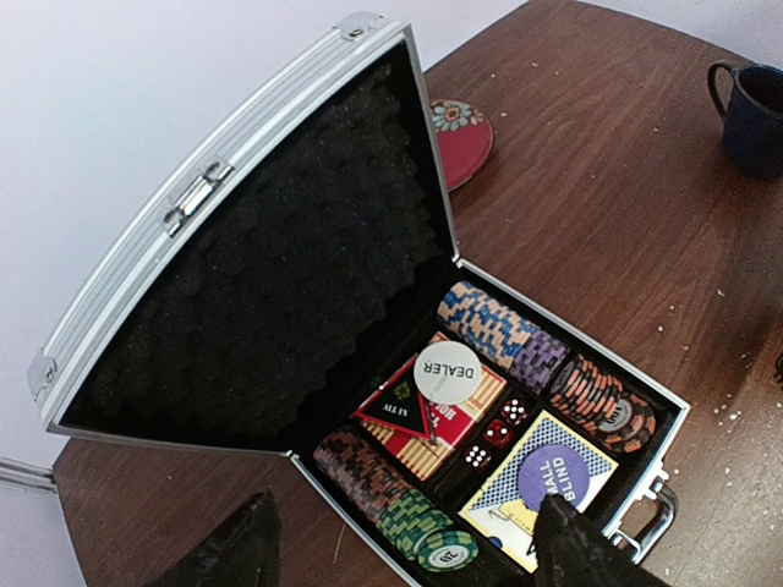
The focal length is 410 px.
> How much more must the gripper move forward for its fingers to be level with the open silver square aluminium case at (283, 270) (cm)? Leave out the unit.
11.6
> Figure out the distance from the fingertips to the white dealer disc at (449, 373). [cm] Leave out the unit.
19.2
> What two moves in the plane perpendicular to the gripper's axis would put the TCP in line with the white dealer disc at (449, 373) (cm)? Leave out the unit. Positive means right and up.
[3.0, -7.2]
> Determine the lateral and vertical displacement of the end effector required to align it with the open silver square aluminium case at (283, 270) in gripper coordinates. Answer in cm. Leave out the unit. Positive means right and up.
[-5.9, 2.4]
